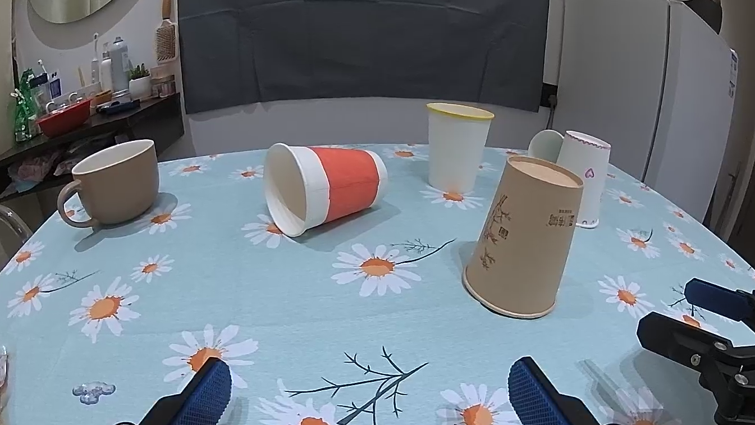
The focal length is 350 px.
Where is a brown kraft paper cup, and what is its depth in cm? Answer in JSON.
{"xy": [526, 241], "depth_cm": 18.4}
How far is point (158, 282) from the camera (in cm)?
21.9
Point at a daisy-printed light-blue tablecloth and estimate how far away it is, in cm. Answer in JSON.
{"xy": [257, 302], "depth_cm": 20.9}
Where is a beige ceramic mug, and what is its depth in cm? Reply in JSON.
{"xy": [117, 182], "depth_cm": 25.9}
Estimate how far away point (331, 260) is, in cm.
25.1
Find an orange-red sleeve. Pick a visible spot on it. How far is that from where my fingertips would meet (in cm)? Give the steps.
Where the fingertips would meet: at (366, 354), depth ≈ 13.1 cm
Orange-red sleeve: at (327, 187), depth ≈ 25.3 cm
Ahead = object depth - fingertip depth = 25.3 - 13.1 = 12.2 cm
Right of the fingertips ≈ -3.0 cm
Down from the fingertips ≈ -9.2 cm
Straight-line distance = √(ahead² + right² + down²) = √(12.2² + (-3.0)² + (-9.2)²) = 15.6 cm
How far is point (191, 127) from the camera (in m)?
0.90
